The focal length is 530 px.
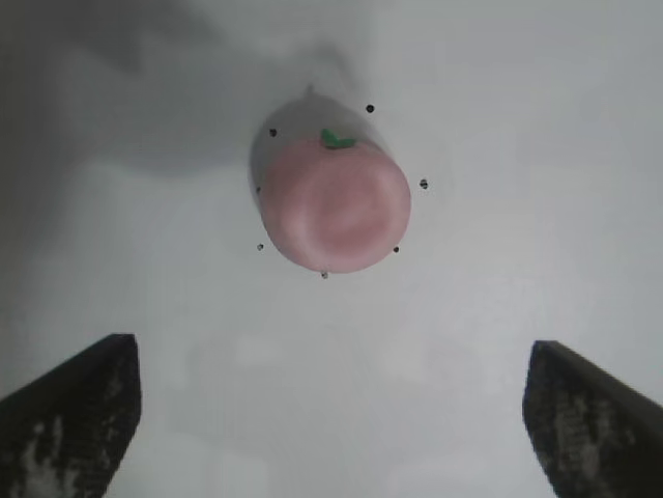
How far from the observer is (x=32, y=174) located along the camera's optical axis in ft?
0.868

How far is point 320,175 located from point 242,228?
0.060 m

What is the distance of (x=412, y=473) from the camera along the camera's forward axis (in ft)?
0.921

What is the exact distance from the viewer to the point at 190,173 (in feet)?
0.854

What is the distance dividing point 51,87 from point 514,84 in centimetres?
21.8

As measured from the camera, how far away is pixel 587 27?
0.242m

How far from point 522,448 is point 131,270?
22.1 cm

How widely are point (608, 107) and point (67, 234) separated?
267 mm

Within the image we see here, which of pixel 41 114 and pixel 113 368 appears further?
pixel 41 114

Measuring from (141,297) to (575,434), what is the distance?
0.734ft

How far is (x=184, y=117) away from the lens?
25.6 centimetres

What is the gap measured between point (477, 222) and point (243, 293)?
0.121m

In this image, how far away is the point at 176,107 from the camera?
0.837ft

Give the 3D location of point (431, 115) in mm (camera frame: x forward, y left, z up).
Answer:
(250, -45, 57)

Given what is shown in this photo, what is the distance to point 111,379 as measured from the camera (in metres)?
0.105

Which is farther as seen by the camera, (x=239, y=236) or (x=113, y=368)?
(x=239, y=236)

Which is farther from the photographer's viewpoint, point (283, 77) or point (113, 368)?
point (283, 77)

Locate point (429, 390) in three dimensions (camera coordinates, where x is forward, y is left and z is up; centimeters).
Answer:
(27.2, -4.8, -7.8)

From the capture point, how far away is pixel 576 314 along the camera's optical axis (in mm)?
262

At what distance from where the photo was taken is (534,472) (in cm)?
28.0

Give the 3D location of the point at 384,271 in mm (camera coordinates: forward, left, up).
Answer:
(263, -25, -17)
